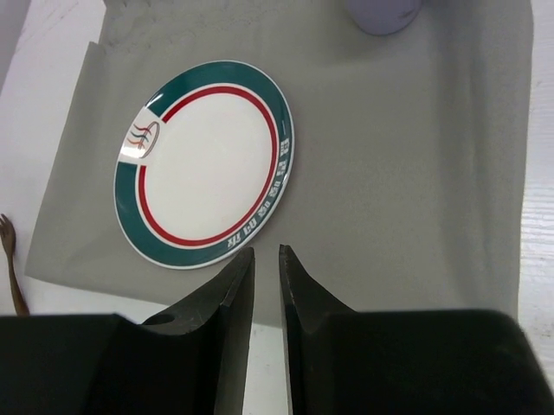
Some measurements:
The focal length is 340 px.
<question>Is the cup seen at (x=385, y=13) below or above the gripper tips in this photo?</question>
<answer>The cup seen at (x=385, y=13) appears above the gripper tips in the photo.</answer>
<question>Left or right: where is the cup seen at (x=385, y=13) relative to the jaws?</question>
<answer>Confirmed: right.</answer>
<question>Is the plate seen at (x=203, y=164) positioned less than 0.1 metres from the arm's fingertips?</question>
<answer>no</answer>
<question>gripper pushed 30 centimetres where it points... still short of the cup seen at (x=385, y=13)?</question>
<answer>no</answer>
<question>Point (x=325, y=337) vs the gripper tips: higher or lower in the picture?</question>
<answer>Point (x=325, y=337) is lower in the picture.</answer>
